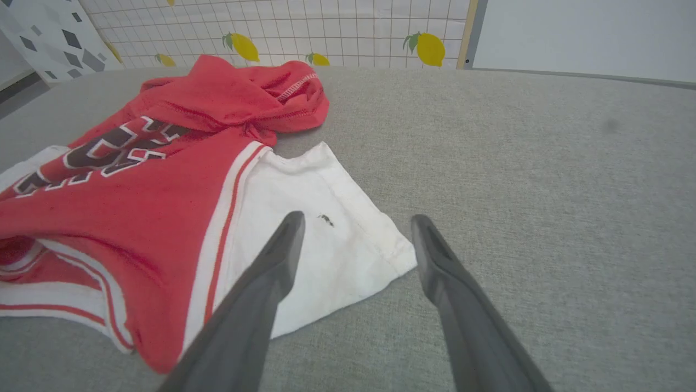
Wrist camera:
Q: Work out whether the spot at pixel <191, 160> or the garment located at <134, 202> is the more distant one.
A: the spot at pixel <191, 160>
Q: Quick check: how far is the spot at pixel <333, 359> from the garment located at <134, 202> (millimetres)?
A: approx. 153 millimetres
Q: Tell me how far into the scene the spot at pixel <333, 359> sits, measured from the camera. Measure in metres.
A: approx. 0.133 metres
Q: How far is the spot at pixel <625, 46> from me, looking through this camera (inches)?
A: approx. 30.9 inches
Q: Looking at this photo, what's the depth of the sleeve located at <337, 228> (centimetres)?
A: approx. 17.1 centimetres
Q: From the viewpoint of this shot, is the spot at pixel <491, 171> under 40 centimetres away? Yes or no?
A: yes
